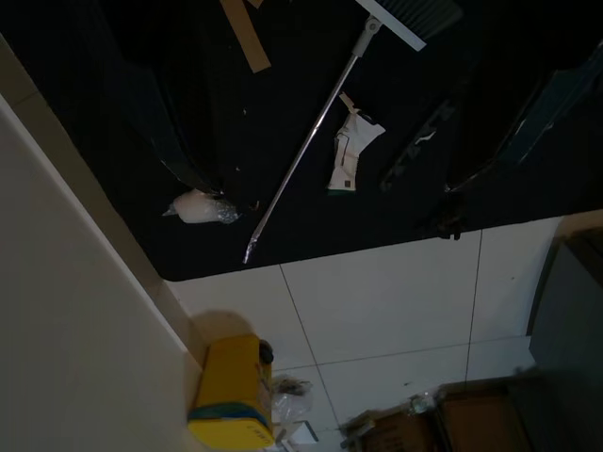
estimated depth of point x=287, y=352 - 108cm.
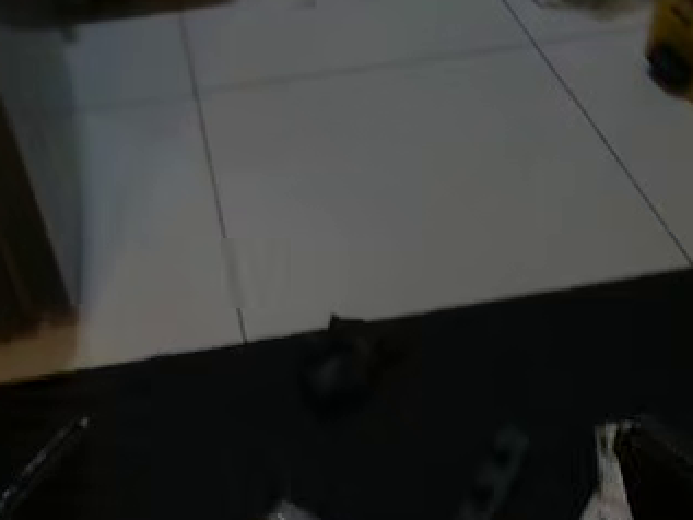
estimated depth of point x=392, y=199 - 97cm.
